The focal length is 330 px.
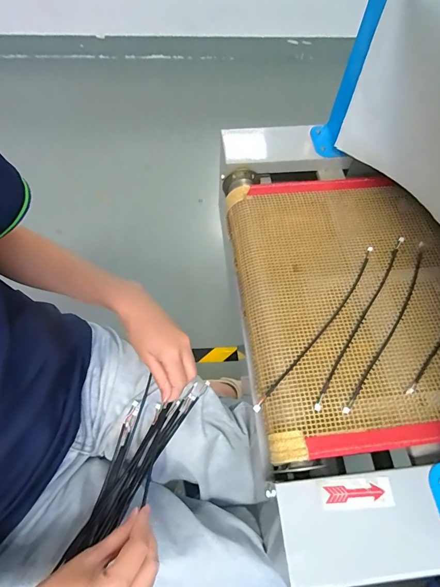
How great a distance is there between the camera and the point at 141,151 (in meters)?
2.301

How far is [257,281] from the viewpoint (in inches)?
17.91

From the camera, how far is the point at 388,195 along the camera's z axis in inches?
20.65

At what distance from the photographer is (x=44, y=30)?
1.907m

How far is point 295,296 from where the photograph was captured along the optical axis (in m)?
0.442

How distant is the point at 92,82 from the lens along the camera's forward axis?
2013mm

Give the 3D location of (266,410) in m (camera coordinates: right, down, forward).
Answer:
(0.054, 0.135, 0.382)

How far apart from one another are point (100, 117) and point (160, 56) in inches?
21.05

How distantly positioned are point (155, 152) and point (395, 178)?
2.138m

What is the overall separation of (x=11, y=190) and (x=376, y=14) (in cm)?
48.6

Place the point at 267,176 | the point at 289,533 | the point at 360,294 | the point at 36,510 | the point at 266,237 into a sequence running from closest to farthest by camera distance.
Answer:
the point at 289,533 → the point at 36,510 → the point at 360,294 → the point at 266,237 → the point at 267,176

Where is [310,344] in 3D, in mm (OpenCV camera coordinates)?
(111, 63, 406)

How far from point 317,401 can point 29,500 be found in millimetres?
337

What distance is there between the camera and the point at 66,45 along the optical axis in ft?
6.106

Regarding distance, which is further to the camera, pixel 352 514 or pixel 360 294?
pixel 360 294

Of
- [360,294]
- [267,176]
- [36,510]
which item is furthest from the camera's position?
[267,176]

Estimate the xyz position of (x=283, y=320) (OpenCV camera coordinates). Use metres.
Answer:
(0.082, 0.034, 0.425)

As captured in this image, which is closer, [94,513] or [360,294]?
[94,513]

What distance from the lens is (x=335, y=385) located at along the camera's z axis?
15.06 inches

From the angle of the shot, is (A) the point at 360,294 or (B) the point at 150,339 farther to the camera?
(A) the point at 360,294

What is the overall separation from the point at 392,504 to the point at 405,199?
415mm

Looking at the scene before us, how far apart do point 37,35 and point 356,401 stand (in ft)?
8.186

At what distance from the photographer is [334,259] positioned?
0.473 m
